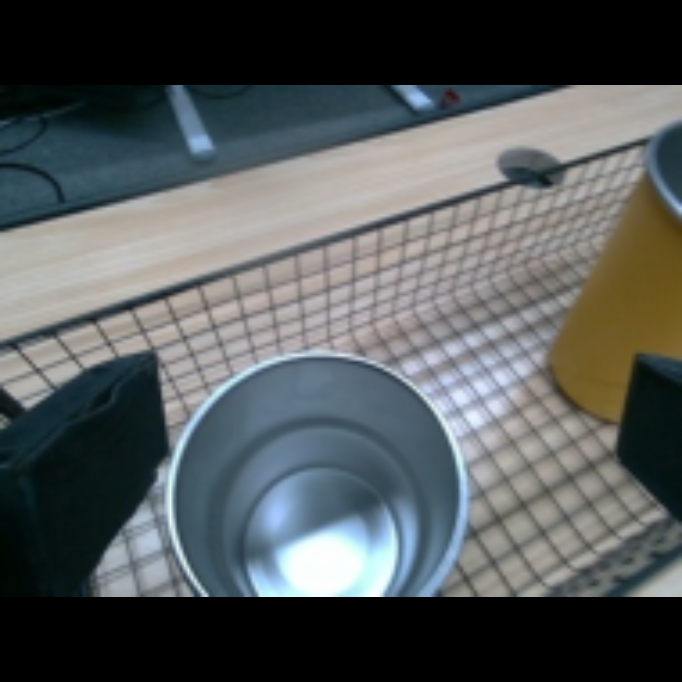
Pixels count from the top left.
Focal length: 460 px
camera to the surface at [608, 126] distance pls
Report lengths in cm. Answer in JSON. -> {"result_cm": 37.5}
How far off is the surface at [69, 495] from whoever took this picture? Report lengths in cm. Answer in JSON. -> {"result_cm": 6.1}
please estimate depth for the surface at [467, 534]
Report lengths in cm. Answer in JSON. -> {"result_cm": 19.4}
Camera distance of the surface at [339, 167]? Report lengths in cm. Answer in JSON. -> {"result_cm": 33.5}
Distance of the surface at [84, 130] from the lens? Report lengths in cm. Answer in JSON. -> {"result_cm": 145.6}
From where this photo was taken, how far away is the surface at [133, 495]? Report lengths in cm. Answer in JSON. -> {"result_cm": 7.6}
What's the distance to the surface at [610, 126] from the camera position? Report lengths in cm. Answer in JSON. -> {"result_cm": 37.5}
